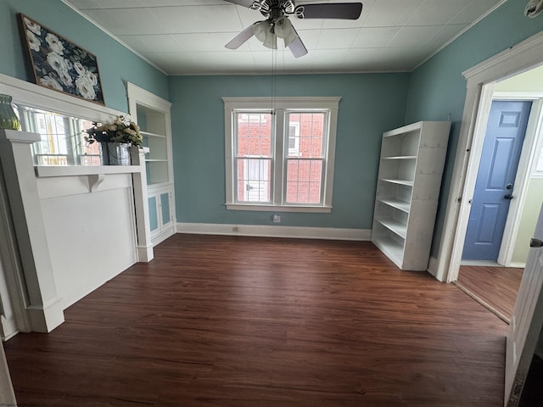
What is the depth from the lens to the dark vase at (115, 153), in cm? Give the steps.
Edge pixels: (100, 153), (129, 153)
Real size across the view ~ 31.1 cm
Size in the image = 129 - 100 = 29 px
Focal length ~ 210 px
Distance from the camera = focal length * real size / size in the image = 210 * 31.1 / 29 = 225.2 cm
